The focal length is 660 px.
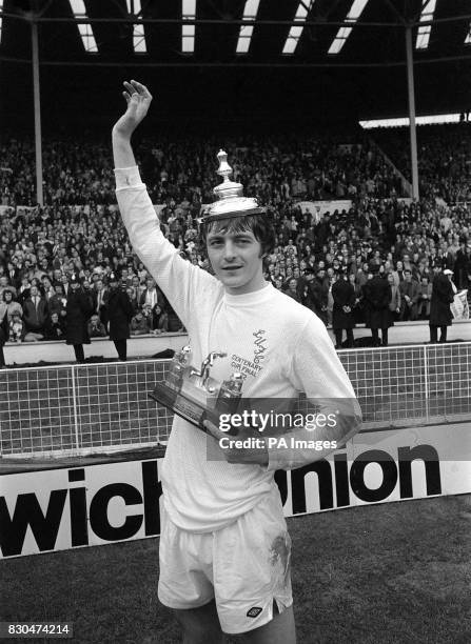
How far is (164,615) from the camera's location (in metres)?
3.06

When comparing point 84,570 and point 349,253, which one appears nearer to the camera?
point 84,570

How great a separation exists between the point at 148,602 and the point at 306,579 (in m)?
0.81

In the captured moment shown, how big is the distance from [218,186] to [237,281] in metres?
0.29

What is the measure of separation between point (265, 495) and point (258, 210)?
2.60 ft

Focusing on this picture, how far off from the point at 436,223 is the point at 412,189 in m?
3.28

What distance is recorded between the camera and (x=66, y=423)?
4.84 m

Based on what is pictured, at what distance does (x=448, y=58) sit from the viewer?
874 inches

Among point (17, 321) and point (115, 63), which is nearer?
point (17, 321)

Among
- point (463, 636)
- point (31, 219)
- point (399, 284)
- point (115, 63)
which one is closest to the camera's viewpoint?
point (463, 636)

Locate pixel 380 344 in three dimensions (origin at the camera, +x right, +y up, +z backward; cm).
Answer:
(251, -39, -1134)

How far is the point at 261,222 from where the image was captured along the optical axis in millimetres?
1857

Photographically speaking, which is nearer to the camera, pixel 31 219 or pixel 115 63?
pixel 31 219

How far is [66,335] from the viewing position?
9891 mm

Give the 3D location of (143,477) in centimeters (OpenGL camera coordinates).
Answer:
(-50, -84, -355)

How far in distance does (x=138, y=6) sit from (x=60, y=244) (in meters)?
7.98

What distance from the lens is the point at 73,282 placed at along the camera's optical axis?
10.5 metres

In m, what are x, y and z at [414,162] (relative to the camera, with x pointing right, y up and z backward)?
(5.25, 4.68, -19.25)

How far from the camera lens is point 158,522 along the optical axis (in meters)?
3.57

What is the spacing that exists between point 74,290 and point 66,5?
37.6 ft

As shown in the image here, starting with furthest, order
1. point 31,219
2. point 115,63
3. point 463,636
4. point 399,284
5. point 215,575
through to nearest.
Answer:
1. point 115,63
2. point 31,219
3. point 399,284
4. point 463,636
5. point 215,575

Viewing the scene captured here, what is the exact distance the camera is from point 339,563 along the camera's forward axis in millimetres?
3561

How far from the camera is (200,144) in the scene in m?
24.5
